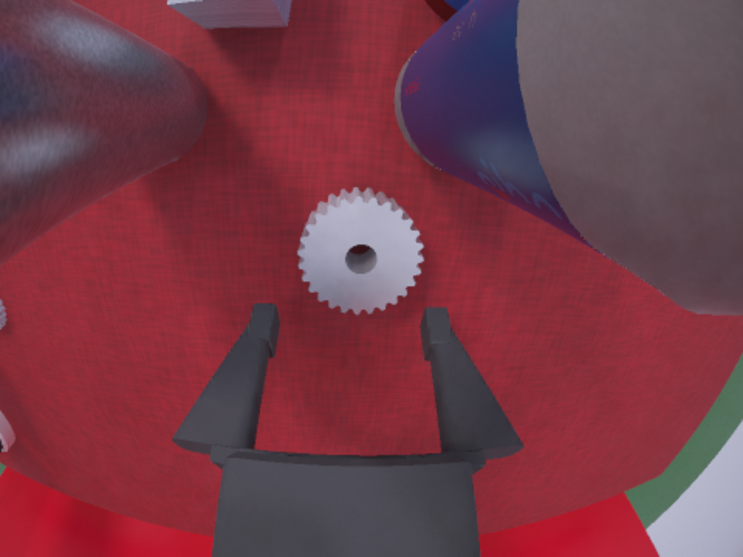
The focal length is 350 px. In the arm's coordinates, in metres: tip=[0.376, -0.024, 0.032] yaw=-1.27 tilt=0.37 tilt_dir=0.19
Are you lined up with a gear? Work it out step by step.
Gear: at (362, 268)
Spot straight below the gripper: (349, 297)
Offset right in the picture ~ 0.005 m
Offset up in the picture ~ 0.022 m
Picture right, in the arm's axes = (cos(yaw), sin(yaw)) = (cos(-1.27), sin(-1.27)) = (0.296, -0.955)
Picture up, in the arm's axes = (-sin(yaw), cos(yaw)) = (0.955, 0.296)
Move = offset right * picture right + offset up * picture up = 0.005 * (0.296, -0.955) + 0.022 * (0.955, 0.296) = (0.022, 0.002) m
New position = tip + move = (0.376, -0.024) + (0.022, 0.002) = (0.398, -0.022) m
Length of the move = sqrt(0.022**2 + 0.002**2) = 0.022 m
Lined up (within 0.02 m)? 0.022 >= 0.02, so no
